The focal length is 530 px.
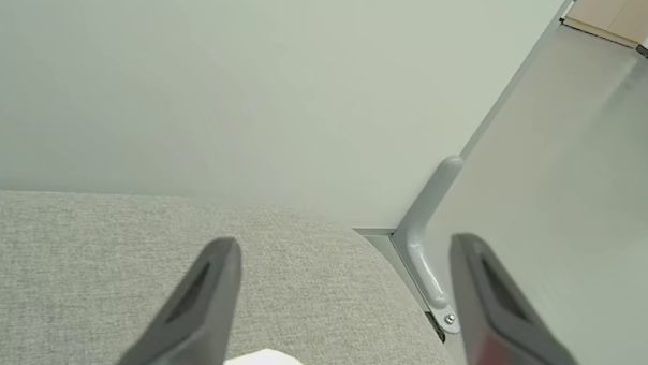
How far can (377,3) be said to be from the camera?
582 mm

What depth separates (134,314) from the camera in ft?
0.788

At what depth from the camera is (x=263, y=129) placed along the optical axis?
63.6 centimetres

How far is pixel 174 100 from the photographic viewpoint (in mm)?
565

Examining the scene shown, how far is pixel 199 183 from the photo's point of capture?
2.126 ft

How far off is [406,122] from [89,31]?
0.405 m

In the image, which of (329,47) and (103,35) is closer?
(103,35)

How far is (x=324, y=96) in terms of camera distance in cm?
63.8

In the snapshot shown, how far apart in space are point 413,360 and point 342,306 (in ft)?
0.161

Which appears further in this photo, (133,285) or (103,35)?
(103,35)

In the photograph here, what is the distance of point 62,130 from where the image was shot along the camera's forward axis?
1.765 ft

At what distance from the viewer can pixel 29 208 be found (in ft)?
0.885

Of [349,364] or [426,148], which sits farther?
[426,148]

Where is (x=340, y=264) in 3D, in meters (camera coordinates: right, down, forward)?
(0.010, 0.052, 0.330)

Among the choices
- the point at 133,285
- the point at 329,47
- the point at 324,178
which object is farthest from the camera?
the point at 324,178

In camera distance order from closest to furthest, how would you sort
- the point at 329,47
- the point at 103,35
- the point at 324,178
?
the point at 103,35
the point at 329,47
the point at 324,178

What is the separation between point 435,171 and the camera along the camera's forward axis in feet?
2.675

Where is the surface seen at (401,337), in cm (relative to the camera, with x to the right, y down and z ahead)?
(4.5, 9.0, 30.1)

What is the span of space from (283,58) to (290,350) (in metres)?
0.391

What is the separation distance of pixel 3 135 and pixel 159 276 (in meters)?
0.354

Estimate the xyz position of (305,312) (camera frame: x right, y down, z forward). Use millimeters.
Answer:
(-10, 71, 284)

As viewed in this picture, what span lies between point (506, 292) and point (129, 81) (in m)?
0.510

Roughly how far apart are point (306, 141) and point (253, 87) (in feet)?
0.372
